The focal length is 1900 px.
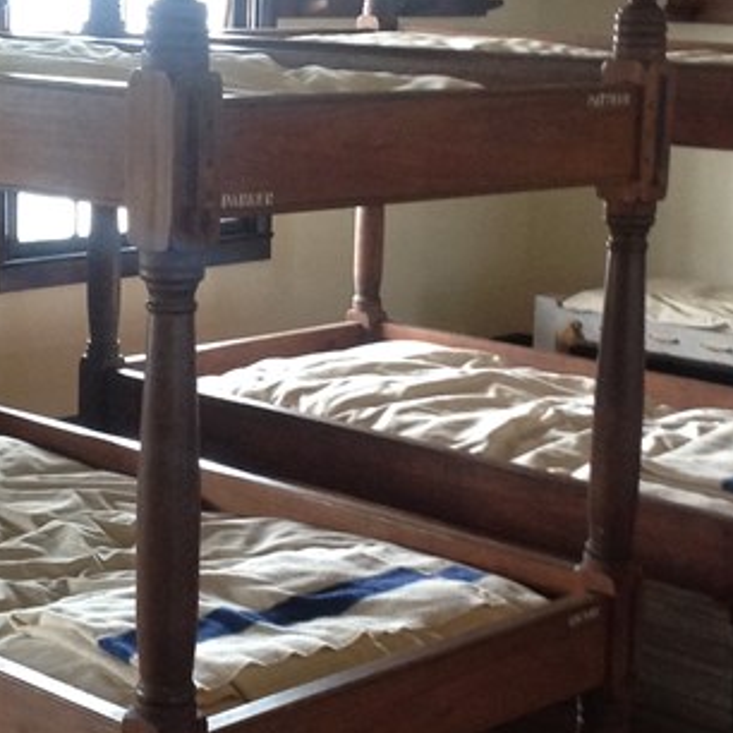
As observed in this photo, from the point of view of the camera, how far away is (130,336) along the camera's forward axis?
499 centimetres

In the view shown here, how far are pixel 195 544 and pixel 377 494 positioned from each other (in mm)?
1393

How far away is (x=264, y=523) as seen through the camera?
2.99 metres

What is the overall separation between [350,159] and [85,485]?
3.83 ft

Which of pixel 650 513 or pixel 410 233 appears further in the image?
pixel 410 233

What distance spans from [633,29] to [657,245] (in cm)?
348

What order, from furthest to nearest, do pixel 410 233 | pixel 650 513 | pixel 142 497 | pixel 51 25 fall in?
pixel 410 233, pixel 51 25, pixel 650 513, pixel 142 497

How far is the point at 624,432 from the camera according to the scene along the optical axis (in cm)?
266

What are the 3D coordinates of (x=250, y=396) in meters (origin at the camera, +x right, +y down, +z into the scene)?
(-0.24, 0.06, 3.85)

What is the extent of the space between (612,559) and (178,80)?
41.3 inches

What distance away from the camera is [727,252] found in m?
5.85

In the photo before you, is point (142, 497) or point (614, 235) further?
point (614, 235)

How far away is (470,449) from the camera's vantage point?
3.47 metres

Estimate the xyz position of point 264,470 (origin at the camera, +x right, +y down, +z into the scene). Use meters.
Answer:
(-0.20, 0.20, 3.68)

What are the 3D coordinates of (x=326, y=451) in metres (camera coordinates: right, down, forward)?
(-0.07, 0.16, 3.57)

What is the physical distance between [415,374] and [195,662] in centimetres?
179

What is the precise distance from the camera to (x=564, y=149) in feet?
8.15

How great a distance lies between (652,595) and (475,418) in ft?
2.16

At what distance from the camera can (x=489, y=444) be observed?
3.47 metres

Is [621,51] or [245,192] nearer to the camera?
[245,192]

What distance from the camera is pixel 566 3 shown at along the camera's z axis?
6.06 meters

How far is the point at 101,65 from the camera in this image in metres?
2.60

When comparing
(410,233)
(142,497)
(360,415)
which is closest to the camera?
(142,497)
